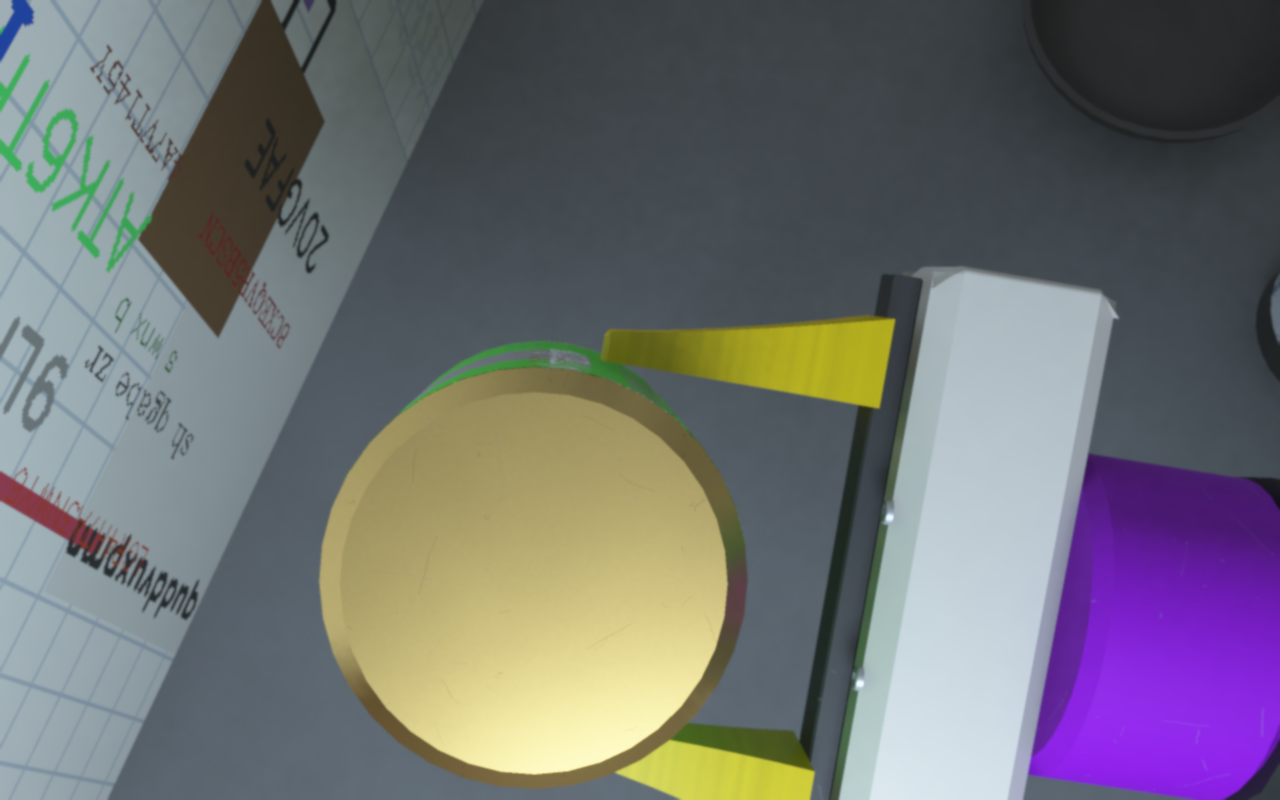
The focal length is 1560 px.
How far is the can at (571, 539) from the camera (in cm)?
26.7
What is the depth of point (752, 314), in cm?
55.6
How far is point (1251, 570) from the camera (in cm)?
30.1
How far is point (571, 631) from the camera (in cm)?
26.8
